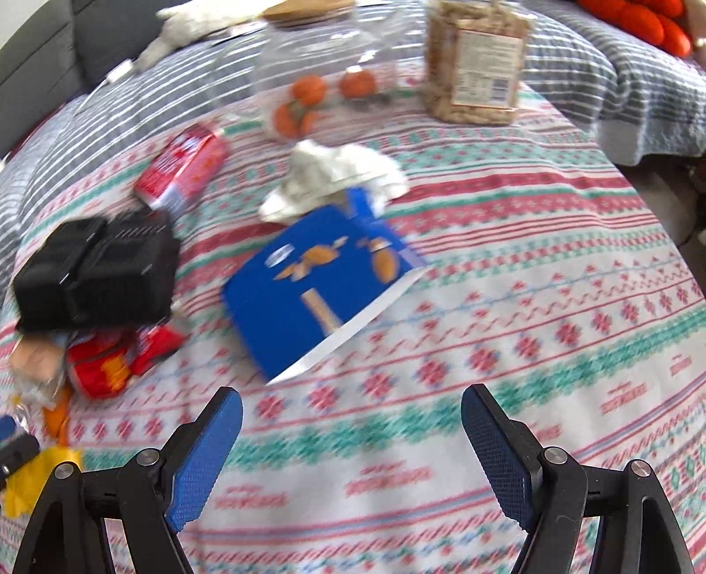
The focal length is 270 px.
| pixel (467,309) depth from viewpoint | 15.9 centimetres |
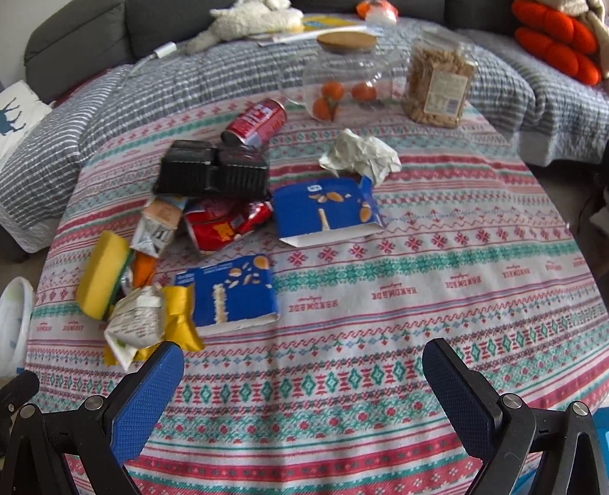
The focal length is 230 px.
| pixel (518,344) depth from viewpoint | 17.5 centimetres |
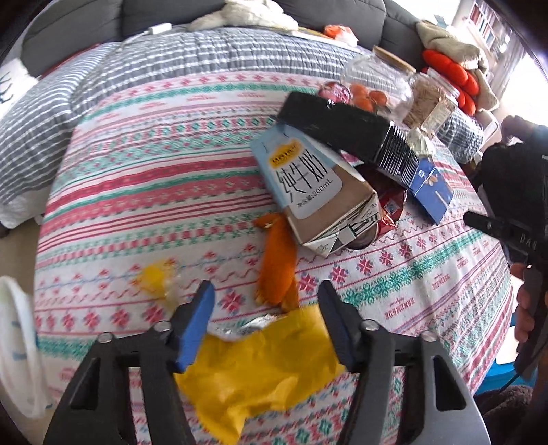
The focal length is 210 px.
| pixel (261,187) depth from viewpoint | 18.3 centimetres |
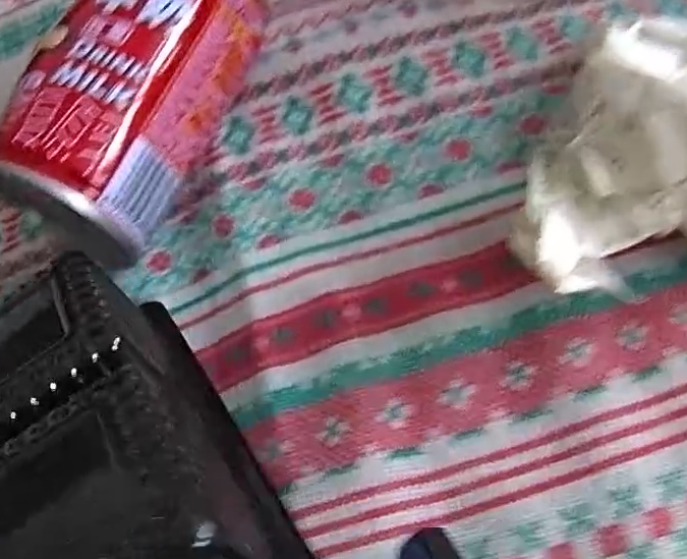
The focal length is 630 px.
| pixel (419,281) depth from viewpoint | 16.3 centimetres |
